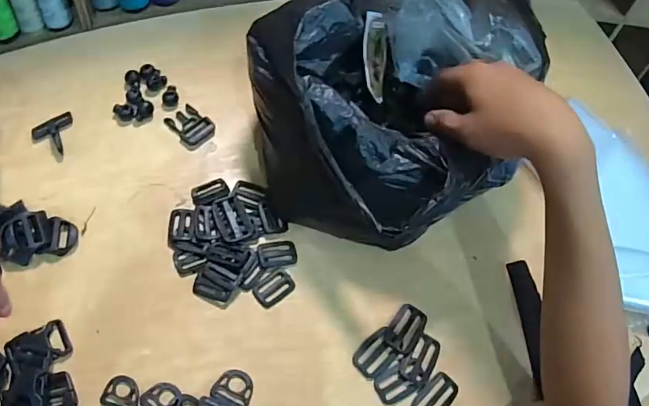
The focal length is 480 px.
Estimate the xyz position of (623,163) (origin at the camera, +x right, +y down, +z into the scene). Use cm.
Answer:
(37.5, -5.2, 50.8)

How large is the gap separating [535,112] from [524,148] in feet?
0.08

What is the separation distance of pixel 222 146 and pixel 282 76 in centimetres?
13.1

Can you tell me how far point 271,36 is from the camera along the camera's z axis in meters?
0.36

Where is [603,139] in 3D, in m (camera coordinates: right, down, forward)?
(0.357, -0.082, 0.529)

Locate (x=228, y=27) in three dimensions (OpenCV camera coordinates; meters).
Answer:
(-0.111, -0.211, 0.534)

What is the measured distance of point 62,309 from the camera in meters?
0.35

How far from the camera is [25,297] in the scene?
348 millimetres

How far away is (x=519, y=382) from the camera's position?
38.7cm

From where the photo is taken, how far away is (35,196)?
15.48 inches

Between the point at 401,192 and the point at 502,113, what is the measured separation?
0.10 meters

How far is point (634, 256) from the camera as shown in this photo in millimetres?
414

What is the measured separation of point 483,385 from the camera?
0.38 m

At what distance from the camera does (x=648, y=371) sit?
16.21 inches

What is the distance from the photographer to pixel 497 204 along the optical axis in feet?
1.54

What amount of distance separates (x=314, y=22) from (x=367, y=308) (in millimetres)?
234
